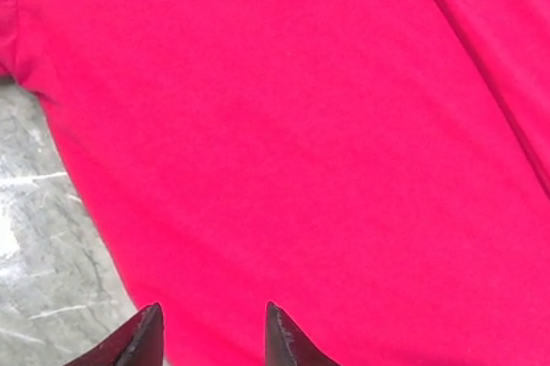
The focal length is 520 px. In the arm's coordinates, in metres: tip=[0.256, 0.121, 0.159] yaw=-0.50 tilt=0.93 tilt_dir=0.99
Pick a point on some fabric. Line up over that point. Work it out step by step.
Fabric: at (377, 137)
Where the gripper would land: (196, 299)
Offset right in the picture ~ 0.105 m
Offset up in the picture ~ 0.095 m
Picture right, in the arm's axes = (cos(yaw), sin(yaw)) = (cos(-0.50), sin(-0.50)) = (0.878, -0.479)
Picture up, in the arm's axes = (-sin(yaw), cos(yaw)) = (0.479, 0.878)
Move = offset right * picture right + offset up * picture up = 0.105 * (0.878, -0.479) + 0.095 * (0.479, 0.878) = (0.138, 0.033) m
New position = tip + move = (0.256, 0.121) + (0.138, 0.033) = (0.394, 0.154) m
Distance to move = sqrt(0.138**2 + 0.033**2) = 0.142 m
Lined up already (within 0.02 m)? 0.142 >= 0.02, so no
